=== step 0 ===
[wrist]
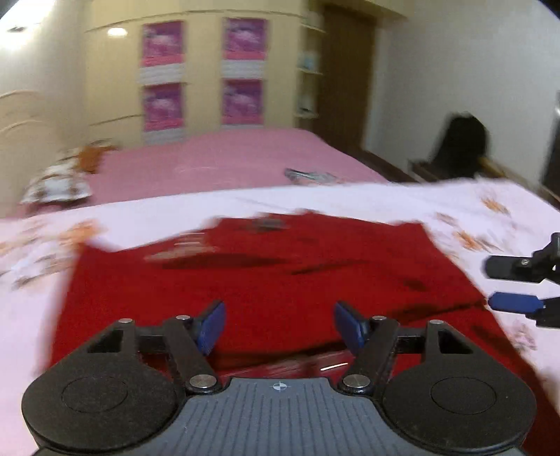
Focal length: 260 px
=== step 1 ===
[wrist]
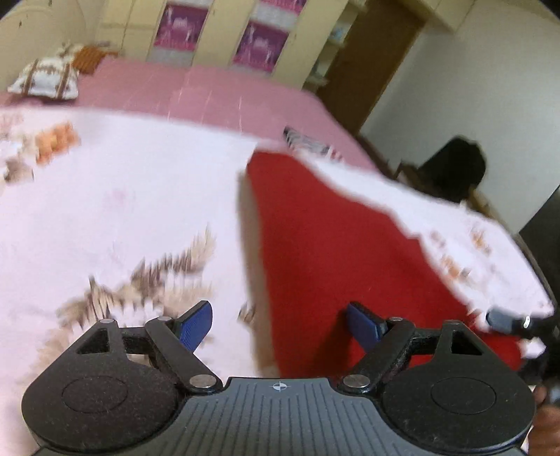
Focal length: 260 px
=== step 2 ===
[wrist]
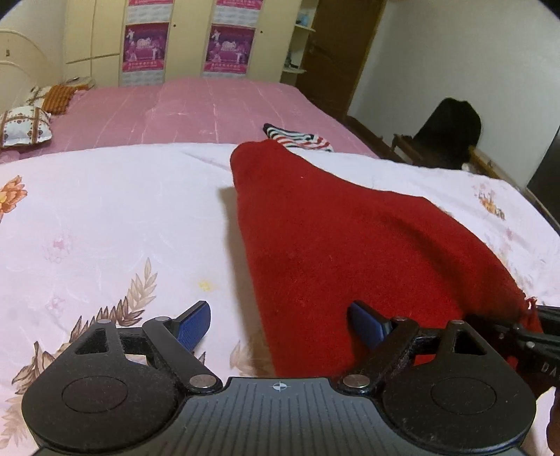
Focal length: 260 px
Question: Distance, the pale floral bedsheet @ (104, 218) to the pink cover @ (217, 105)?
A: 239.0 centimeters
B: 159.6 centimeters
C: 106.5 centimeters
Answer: C

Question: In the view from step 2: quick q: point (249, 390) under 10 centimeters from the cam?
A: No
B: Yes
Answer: B

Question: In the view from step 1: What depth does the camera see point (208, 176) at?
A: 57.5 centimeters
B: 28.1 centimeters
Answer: B

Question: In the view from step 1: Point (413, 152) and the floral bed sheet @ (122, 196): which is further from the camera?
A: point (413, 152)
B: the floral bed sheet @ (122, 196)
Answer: A

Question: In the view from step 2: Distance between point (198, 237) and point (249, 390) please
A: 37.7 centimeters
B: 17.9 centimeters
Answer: B

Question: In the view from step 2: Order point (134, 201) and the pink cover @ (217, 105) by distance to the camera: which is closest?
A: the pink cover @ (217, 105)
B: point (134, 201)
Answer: B

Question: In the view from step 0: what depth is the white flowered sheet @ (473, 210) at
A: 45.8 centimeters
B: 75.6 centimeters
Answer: A

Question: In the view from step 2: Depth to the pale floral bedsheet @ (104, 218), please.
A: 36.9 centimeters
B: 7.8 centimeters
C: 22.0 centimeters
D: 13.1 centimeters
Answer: C

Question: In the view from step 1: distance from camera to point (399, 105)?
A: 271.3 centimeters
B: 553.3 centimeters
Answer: A

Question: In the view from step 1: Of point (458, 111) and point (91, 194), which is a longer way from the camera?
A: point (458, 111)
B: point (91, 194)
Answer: A

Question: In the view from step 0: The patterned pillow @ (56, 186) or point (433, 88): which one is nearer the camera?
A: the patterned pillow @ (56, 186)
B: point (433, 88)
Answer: A

